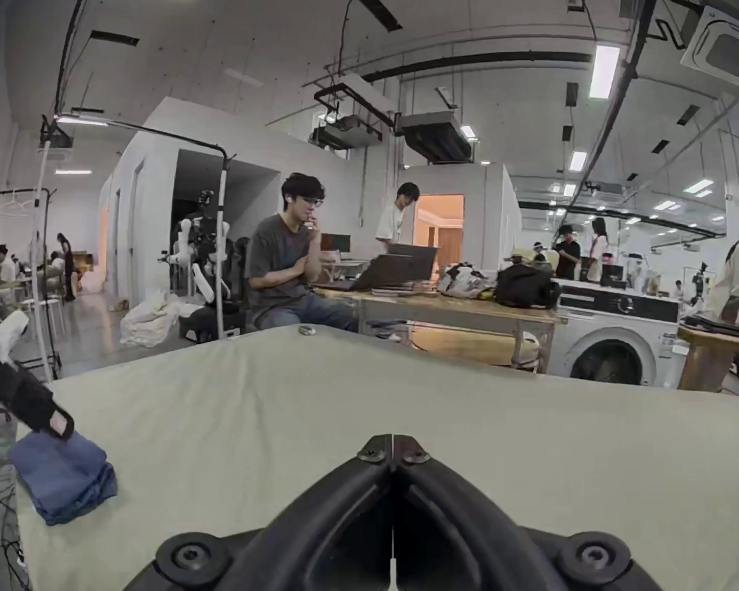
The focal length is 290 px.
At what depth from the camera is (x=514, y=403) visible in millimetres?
594

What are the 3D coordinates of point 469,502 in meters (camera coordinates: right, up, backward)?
(0.026, -0.055, -0.061)

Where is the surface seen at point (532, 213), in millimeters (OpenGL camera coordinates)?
(4180, 2198, -6592)

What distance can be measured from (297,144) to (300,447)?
5418 millimetres

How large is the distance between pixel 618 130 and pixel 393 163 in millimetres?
5871

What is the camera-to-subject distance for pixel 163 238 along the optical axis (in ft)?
10.004

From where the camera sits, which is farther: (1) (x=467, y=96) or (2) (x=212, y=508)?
(1) (x=467, y=96)

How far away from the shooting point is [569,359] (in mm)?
999

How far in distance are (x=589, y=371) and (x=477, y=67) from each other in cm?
606.2

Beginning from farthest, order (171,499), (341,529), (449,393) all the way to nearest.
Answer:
1. (449,393)
2. (171,499)
3. (341,529)

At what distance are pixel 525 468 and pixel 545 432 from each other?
0.466 feet

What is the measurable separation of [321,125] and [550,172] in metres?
5.677

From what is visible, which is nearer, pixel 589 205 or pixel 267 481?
pixel 267 481

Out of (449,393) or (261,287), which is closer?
(449,393)

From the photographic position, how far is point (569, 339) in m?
0.993

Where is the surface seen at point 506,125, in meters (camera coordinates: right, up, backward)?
(3.357, 4.376, -6.031)

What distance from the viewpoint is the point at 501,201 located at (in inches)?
212.40

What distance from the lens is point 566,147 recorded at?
5.776 metres

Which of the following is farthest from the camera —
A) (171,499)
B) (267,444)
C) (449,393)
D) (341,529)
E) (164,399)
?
(449,393)

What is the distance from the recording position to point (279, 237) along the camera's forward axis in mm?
1511

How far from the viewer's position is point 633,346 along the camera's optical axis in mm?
841

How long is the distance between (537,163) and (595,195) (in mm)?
1770

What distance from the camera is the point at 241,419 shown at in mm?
479
